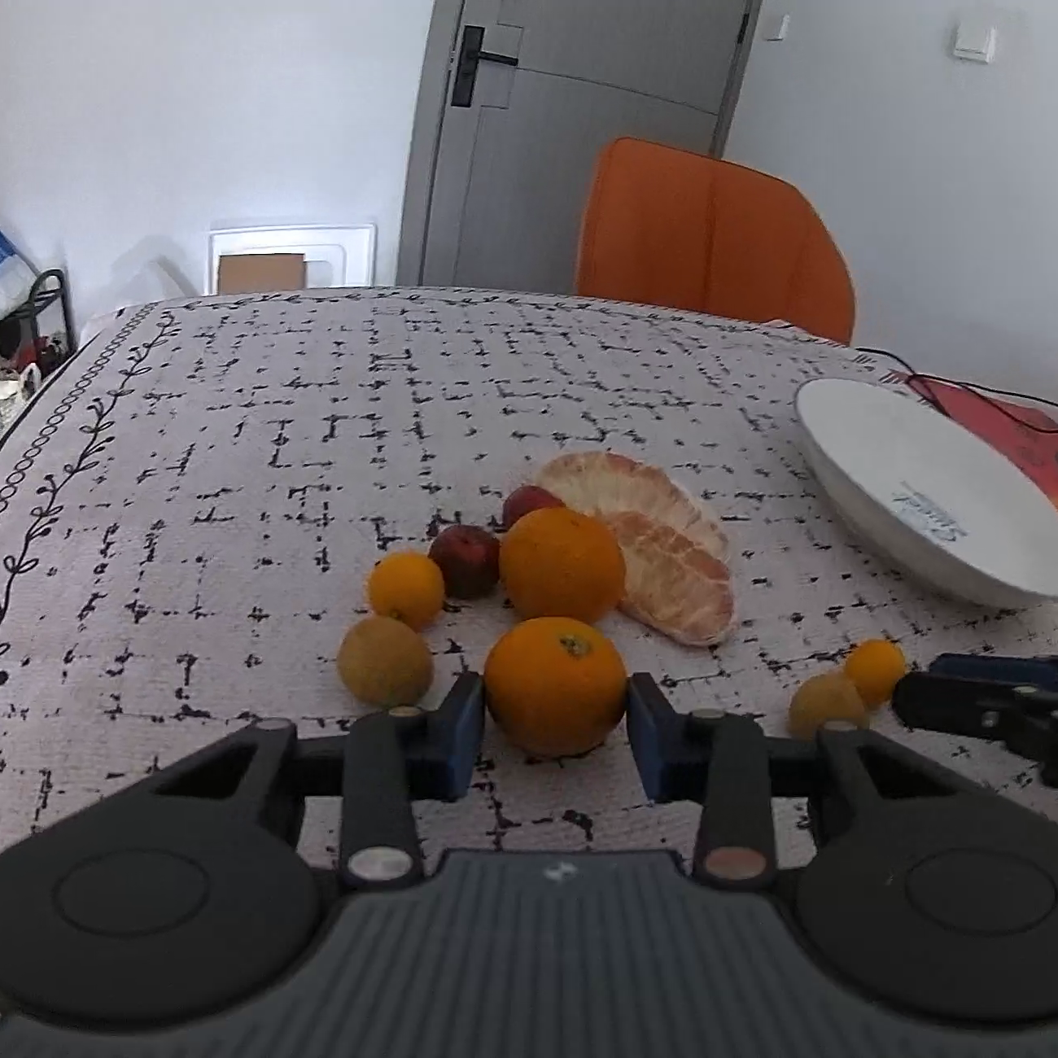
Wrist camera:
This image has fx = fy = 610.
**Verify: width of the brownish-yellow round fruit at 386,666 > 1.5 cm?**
Yep

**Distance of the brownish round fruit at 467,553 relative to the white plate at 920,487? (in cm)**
30.0 cm

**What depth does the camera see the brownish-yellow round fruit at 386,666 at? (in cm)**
16.0 cm

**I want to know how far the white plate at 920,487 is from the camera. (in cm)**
33.9 cm

